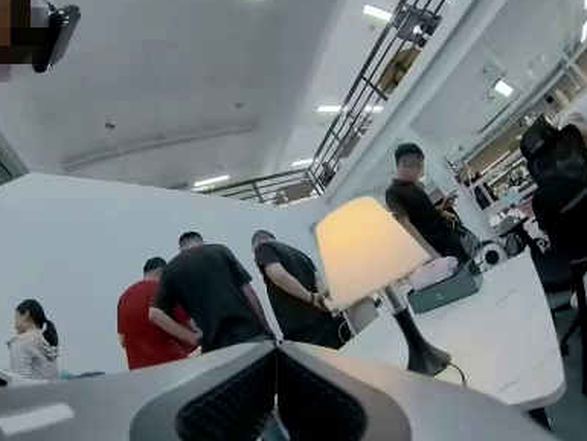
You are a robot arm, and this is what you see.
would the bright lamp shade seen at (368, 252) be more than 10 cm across Yes
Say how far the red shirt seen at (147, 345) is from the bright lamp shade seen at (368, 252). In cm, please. Best guess: 153 cm.
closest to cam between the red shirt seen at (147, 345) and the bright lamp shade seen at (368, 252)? The bright lamp shade, it seems.
